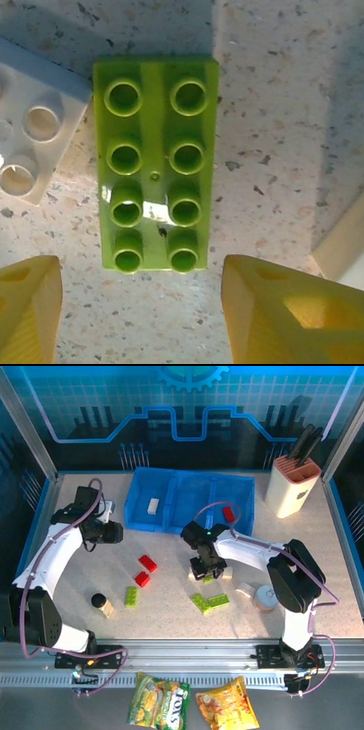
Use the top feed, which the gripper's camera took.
[request] How much does the wrist need to advance for the fingertips to be even with the lime green lego at pixel (156, 163) (centimeters)? No need to be exact. Return JSON.
[reply] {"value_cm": 2}
[request] Depth to the white lego at pixel (8, 131), please. Give it in centimeters. No need to be exact. Return JSON.
[reply] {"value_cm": 9}
[request] left or right for the white lego at pixel (8, 131)
Return JSON.
[reply] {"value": "left"}
